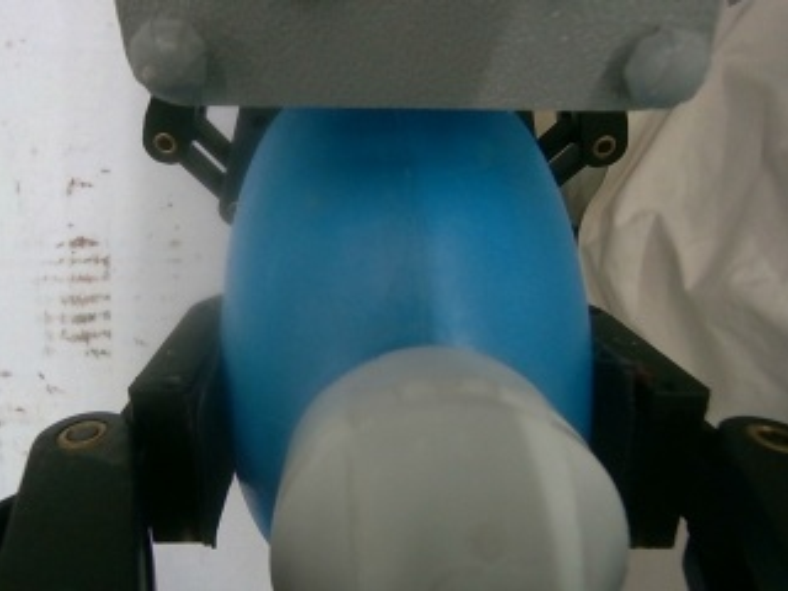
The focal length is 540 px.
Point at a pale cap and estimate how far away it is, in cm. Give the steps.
Location: (446, 486)
Edges: (286, 469), (602, 469)
Apparent size = 602 − 286 = 316 px
Real size ≈ 3.3 cm
Distance = focal length × real size ÷ apparent size = 540 × 3.3 ÷ 316 = 5.6 cm
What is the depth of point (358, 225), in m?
0.075
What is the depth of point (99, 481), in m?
0.062
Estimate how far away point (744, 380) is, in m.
0.350
